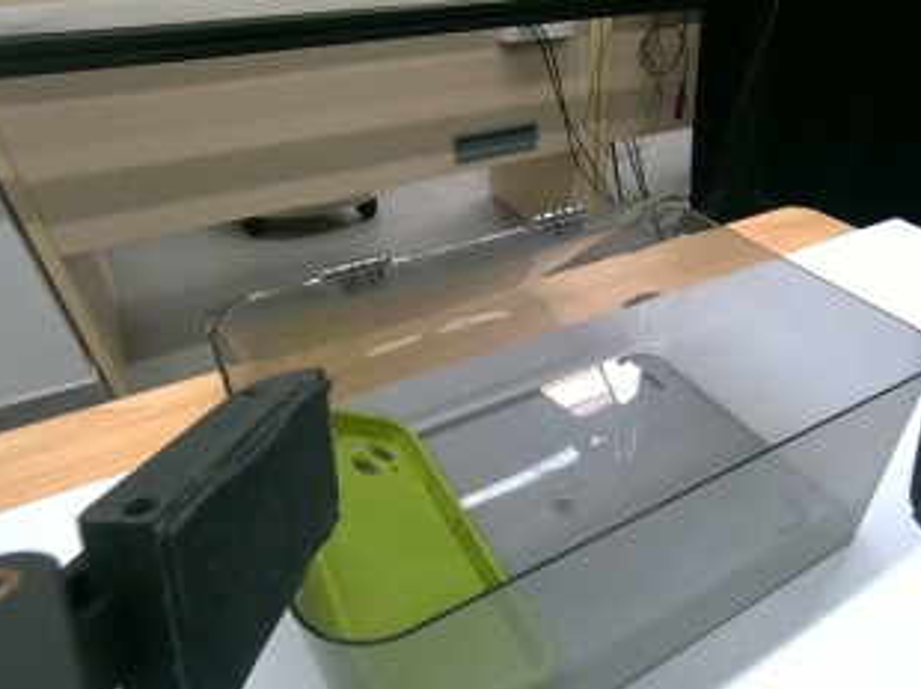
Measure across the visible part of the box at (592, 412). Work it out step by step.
Physical size ~ 20.0 cm
Edge pixels: (535, 224), (668, 659)
Size in pixels = sqrt((668 - 535)**2 + (659 - 224)**2) = 455 px
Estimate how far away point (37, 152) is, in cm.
105.5
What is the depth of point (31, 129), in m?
1.033
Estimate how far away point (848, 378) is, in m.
0.272
